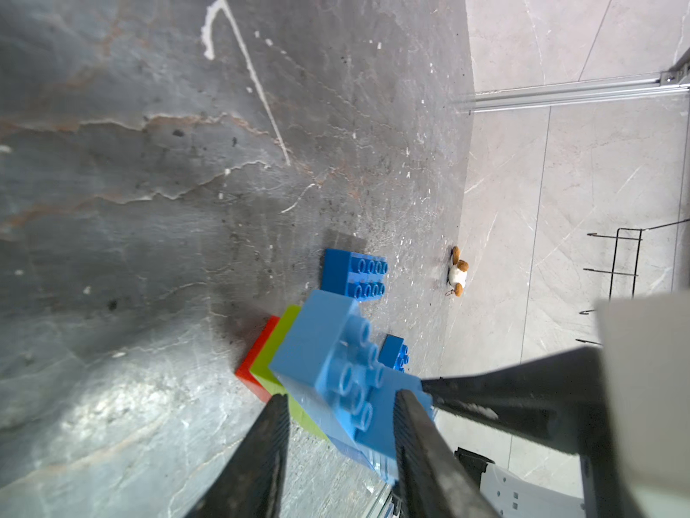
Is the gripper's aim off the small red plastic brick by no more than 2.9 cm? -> no
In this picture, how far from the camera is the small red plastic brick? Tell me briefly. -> Depth: 13.5 cm.
